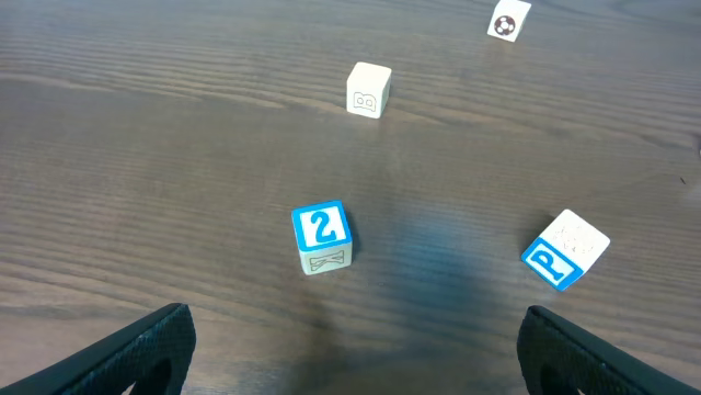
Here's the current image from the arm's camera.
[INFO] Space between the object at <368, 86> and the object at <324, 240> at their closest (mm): 109
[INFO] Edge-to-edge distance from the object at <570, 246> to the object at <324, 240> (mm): 106
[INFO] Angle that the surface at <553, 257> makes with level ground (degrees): 88
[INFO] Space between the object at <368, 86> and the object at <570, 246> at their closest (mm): 148
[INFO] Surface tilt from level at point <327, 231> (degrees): 1
